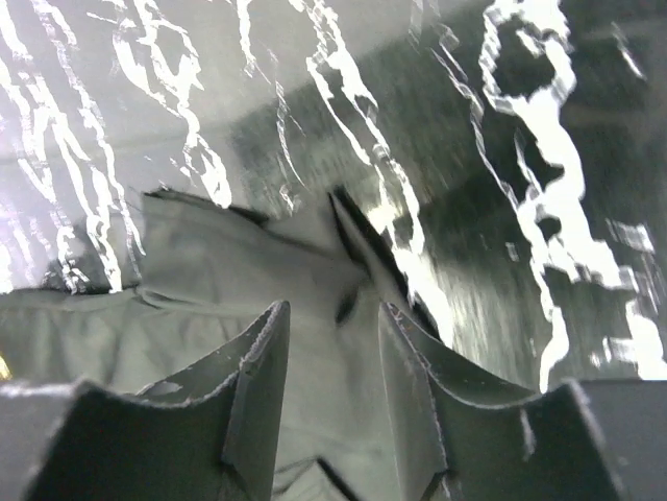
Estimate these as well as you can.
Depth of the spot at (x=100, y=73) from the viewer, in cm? About 22.3 centimetres from the camera.
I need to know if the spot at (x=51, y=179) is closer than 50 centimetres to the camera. Yep.
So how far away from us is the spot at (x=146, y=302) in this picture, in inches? I'd estimate 10.1 inches.
